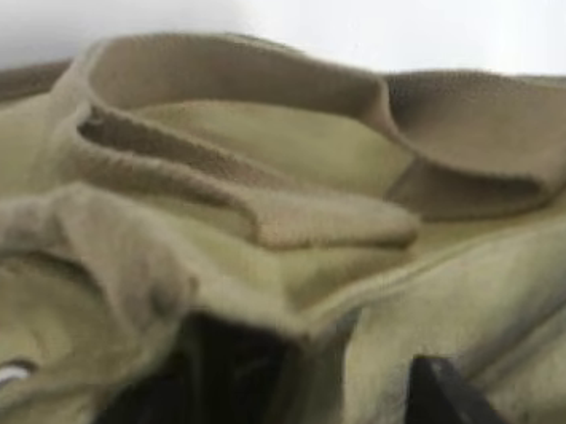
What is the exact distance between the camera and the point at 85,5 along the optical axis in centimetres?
30.9

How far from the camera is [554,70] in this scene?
62.3 cm

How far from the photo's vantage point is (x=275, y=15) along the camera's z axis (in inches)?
15.31

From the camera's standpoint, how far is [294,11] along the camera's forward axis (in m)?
0.399

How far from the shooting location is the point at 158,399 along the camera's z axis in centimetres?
10.0

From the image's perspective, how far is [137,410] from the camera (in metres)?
0.097

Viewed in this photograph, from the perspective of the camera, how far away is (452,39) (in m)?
0.511

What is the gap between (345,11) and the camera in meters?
0.430

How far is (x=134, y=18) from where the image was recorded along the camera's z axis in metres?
0.327
